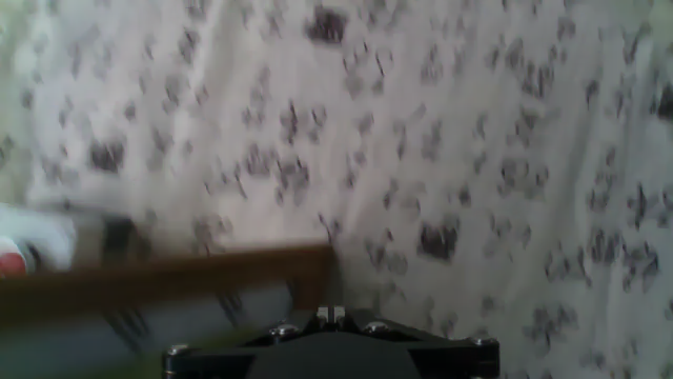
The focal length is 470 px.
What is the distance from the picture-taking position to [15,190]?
392mm

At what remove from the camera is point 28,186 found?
391mm

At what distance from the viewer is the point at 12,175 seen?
1.286 ft

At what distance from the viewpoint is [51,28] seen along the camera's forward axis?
1.282 feet

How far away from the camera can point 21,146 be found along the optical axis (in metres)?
0.392
